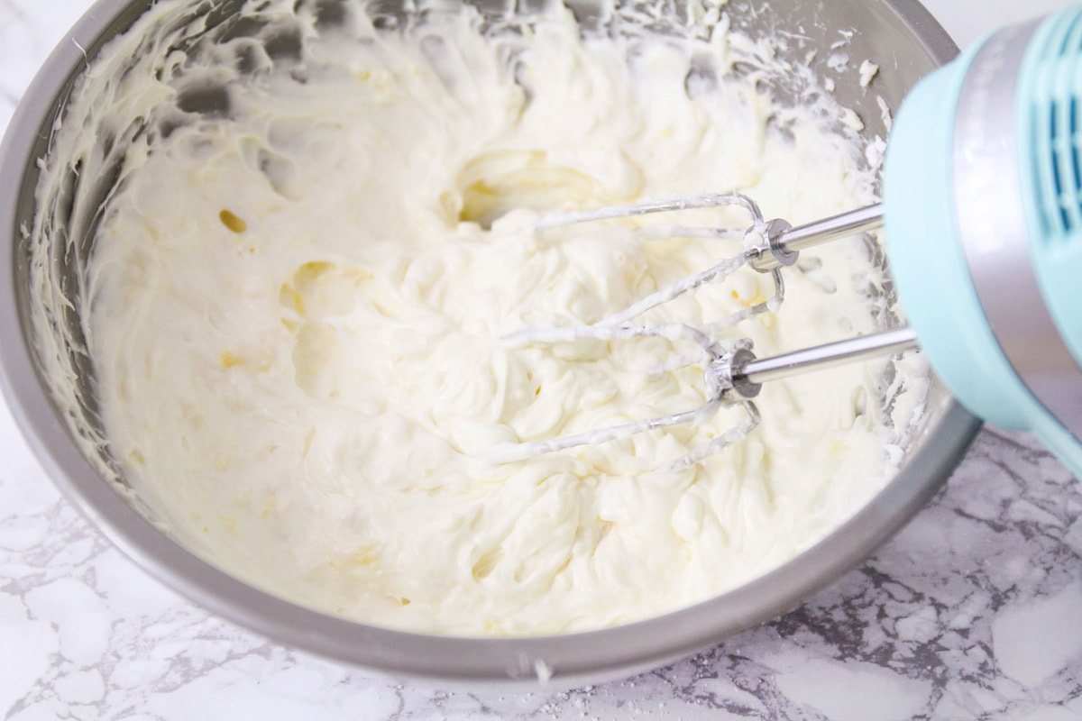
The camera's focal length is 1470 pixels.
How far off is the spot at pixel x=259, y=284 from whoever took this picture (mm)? Around 555 mm.
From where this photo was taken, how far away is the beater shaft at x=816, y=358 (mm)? Estimated at 425 mm.
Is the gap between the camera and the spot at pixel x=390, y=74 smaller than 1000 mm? yes
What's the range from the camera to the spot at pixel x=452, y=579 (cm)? Somewhere near 49.7 cm.
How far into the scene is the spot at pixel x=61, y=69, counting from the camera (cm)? It's roughly 49.4 cm from the lens.
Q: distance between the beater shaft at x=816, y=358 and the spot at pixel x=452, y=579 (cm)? Around 15.1 cm.
